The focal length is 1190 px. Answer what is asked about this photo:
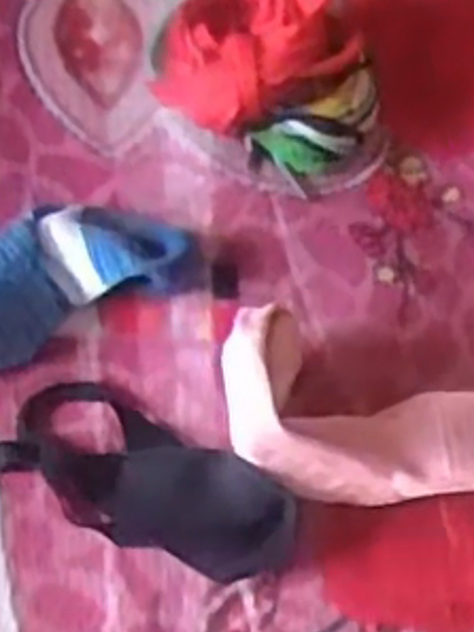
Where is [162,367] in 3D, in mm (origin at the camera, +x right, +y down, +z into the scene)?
(-37, 26, 592)

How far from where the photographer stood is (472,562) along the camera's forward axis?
56.1 centimetres

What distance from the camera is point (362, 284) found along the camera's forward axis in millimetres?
607

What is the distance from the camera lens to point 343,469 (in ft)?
1.741

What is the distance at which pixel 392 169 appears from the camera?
65.0 cm

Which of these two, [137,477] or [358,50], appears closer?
[137,477]

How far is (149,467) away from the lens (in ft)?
1.818

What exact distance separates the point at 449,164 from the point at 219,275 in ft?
0.483

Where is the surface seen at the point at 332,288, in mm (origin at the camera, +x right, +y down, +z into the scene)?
(48, -13, 603)

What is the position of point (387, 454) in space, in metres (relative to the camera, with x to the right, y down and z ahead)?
(0.069, 0.063, 0.536)

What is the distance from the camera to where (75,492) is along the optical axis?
566 mm

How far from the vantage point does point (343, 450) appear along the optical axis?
528 mm

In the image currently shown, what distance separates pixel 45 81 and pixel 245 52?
130mm

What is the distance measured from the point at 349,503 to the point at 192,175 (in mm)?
201

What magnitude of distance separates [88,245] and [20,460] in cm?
10.9

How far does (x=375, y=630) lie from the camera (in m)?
0.532

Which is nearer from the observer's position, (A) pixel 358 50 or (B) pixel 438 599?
(B) pixel 438 599

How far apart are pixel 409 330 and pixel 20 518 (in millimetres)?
214

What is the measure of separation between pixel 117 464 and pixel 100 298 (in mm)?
89

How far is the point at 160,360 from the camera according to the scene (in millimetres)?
595
